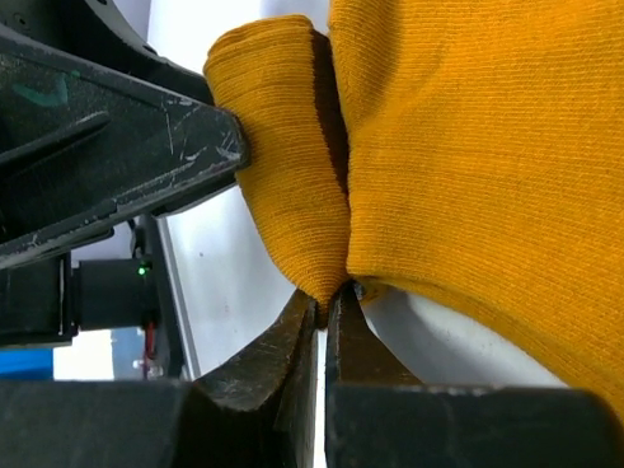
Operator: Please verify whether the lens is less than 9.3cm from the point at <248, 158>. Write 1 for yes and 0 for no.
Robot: 0
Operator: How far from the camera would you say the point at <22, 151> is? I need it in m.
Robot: 0.133
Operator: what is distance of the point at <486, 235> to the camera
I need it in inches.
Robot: 4.0
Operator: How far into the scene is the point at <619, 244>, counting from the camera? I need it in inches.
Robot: 3.1
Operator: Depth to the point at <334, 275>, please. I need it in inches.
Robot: 5.3
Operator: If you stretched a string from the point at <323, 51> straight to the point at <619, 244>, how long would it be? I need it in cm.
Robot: 9.7
